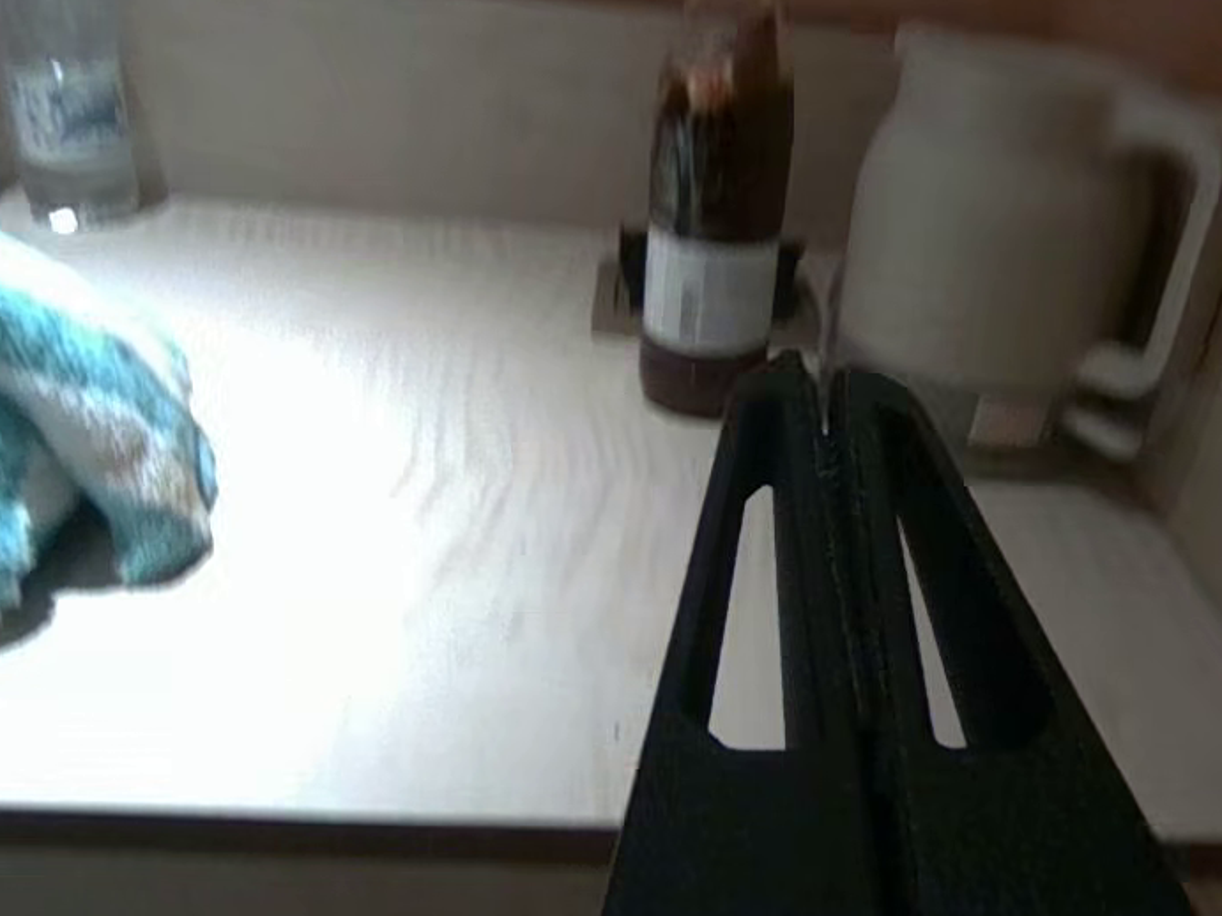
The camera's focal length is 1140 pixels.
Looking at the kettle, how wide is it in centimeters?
17.0 centimetres.
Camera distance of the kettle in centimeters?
48.2 centimetres.
